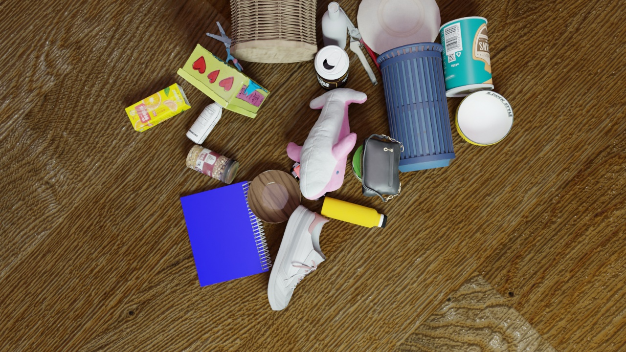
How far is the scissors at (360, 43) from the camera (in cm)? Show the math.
Edges: (340, 7), (375, 85)
True span parallel to the image plane: about 19.5 cm
Span in pixels = sqrt((375 - 340)^2 + (85 - 7)^2) = 85 px
Focal length: about 450 px
Depth = focal length * true span / span in pixels = 450 * 19.5 / 85 = 103.2 cm
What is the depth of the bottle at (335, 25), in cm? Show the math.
Edges: (334, 1), (334, 45)
True span parallel to the image plane: about 9.1 cm
Span in pixels = 45 - 1 = 44 px
Depth = focal length * true span / span in pixels = 450 * 9.1 / 44 = 93.1 cm
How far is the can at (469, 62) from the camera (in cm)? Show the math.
Edges: (458, 18), (466, 95)
True span parallel to the image plane: about 16.7 cm
Span in pixels = sqrt((466 - 458)^2 + (95 - 18)^2) = 77 px
Depth = focal length * true span / span in pixels = 450 * 16.7 / 77 = 97.6 cm
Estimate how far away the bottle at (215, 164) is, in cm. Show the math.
Edges: (188, 153), (235, 174)
True span parallel to the image plane: about 11.8 cm
Span in pixels = sqrt((235 - 188)^2 + (174 - 153)^2) = 51 px
Depth = focal length * true span / span in pixels = 450 * 11.8 / 51 = 104.1 cm
